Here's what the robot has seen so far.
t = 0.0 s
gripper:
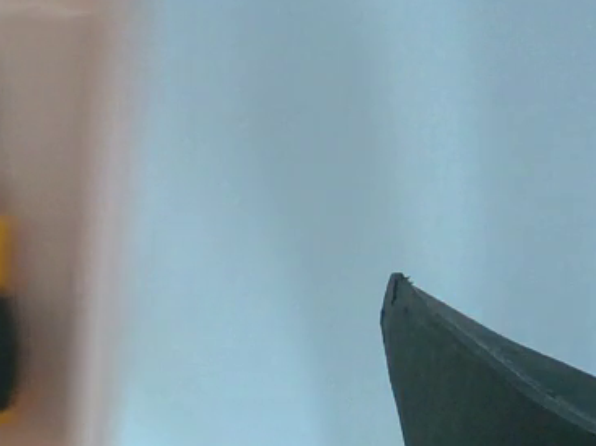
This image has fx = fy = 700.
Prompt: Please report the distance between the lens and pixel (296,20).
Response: The picture puts pixel (296,20) at a depth of 37.4 cm.

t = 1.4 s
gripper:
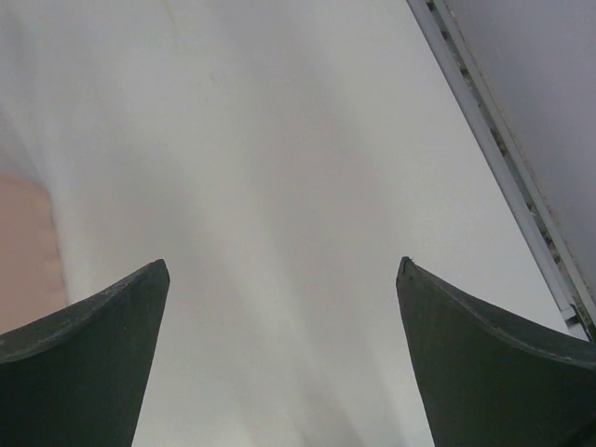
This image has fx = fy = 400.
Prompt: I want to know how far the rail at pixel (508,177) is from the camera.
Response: The rail at pixel (508,177) sits 41.5 cm from the camera.

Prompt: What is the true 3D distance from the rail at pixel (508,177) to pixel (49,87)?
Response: In the real scene, the rail at pixel (508,177) and pixel (49,87) are separated by 47.7 cm, point to point.

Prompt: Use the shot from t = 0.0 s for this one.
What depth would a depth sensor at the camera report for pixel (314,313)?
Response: By my estimate, pixel (314,313) is 38.6 cm from the camera.

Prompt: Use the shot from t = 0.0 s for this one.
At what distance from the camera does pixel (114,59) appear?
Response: The camera depth at pixel (114,59) is 36.0 cm.

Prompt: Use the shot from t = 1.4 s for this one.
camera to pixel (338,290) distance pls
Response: From the lens, pixel (338,290) is about 39.0 cm away.

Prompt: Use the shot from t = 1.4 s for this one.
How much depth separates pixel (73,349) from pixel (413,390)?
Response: Behind pixel (73,349), at a greater camera distance, sits pixel (413,390), by 30.6 cm.

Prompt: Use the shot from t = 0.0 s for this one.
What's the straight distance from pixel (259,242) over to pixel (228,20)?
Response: distance from pixel (259,242) to pixel (228,20) is roughly 11.9 cm

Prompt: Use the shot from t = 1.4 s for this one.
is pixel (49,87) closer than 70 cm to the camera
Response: yep

